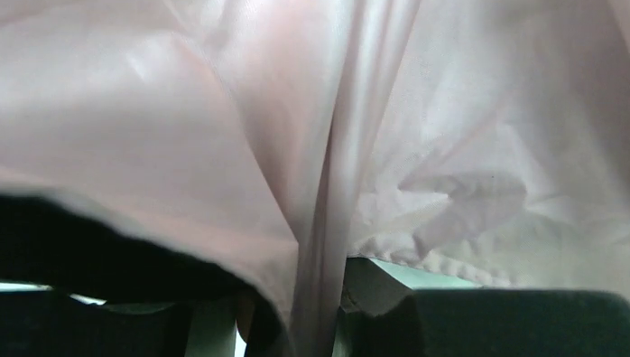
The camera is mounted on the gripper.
The distance from the camera to the spot at [457, 18] is 16 cm.
The scene depth at the spot at [162, 121] is 16 cm.
The distance between the camera and the spot at [530, 225] comes out to 17 cm.
A string stretched from the spot at [284, 54] to the spot at [527, 60] would measure 11 cm.
From where the picture was taken, the spot at [464, 55] is about 17 cm away.
